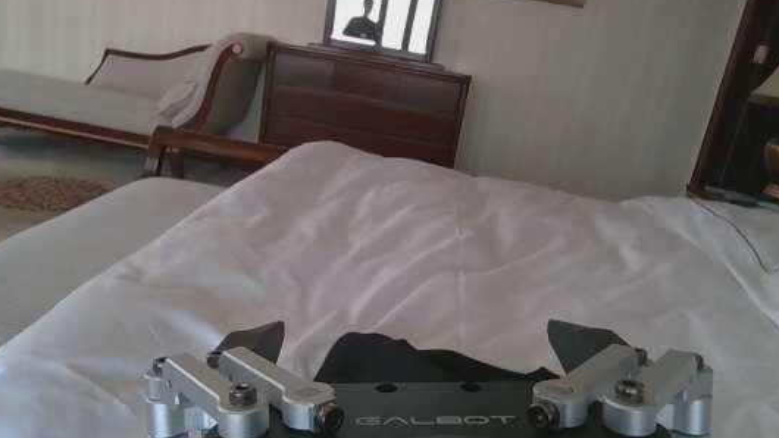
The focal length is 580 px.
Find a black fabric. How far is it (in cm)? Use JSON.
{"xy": [359, 357], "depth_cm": 58.9}
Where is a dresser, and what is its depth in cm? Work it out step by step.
Location: (372, 103)
Opposite edges: (264, 91), (461, 115)
Span in the image = sqrt((461 - 264)**2 + (115 - 91)**2) = 198 px
Real span ~ 111.1 cm
Distance from the camera = focal length * real span / span in the image = 580 * 111.1 / 198 = 325.4 cm
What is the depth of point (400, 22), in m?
3.54
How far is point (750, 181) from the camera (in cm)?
337.7
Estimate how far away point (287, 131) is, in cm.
330.4
